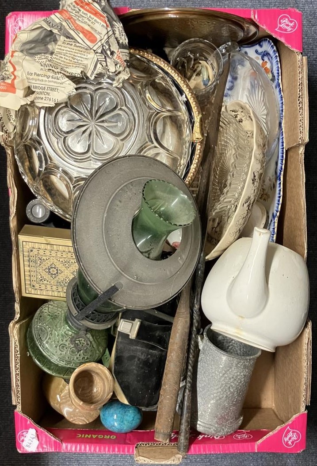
What's the minimum gripper opening that fits around the grey metal plate seen at 116,238? A rough figure will do.
0.16 m
Measure the white ceramic teapot seen at 258,292 to the grey metal plate seen at 116,238, straight line. A rough figure will do.
0.21 m
Which is further off, the transferware dish seen at 278,156 or the grey metal plate seen at 116,238?
The transferware dish
The beaded rim plate seen at 74,127 — how long is it? A rough figure will do.
0.26 m
Depth reading at the beaded rim plate seen at 74,127? A rough figure will do.
0.93 m
Measured side to side, is the white ceramic teapot larger than 0.24 m?
No
